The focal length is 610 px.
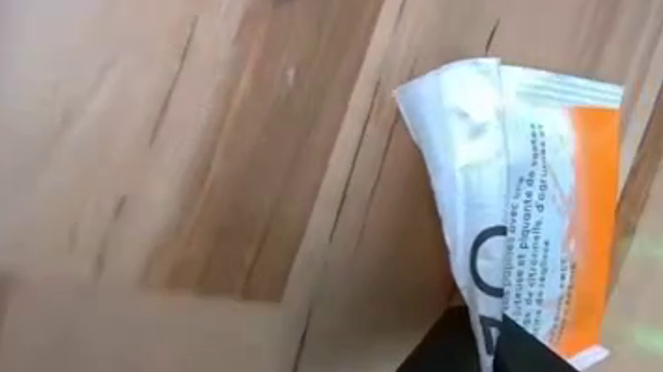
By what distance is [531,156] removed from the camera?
10.3 centimetres

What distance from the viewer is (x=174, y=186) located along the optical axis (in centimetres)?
7.2

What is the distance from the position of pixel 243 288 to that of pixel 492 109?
46mm

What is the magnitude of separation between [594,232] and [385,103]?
61 mm

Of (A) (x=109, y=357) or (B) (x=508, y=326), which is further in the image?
(B) (x=508, y=326)

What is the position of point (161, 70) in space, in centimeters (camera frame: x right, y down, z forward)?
(-1.8, -1.2, 6.9)

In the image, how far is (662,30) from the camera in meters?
0.131

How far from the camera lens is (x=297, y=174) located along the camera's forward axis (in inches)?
3.23

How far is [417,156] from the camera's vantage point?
94mm

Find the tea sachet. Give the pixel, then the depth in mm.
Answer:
[523, 193], 101 mm

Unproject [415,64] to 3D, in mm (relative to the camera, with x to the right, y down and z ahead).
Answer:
(12, -18, 89)

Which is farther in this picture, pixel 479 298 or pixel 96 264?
pixel 479 298

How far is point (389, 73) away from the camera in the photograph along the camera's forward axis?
87 mm

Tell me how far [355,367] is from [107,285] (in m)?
0.043

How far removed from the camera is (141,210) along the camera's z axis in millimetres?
71

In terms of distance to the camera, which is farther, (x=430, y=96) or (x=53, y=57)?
(x=430, y=96)

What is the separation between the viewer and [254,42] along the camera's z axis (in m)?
0.074

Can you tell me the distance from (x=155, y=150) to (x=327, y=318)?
0.036 meters
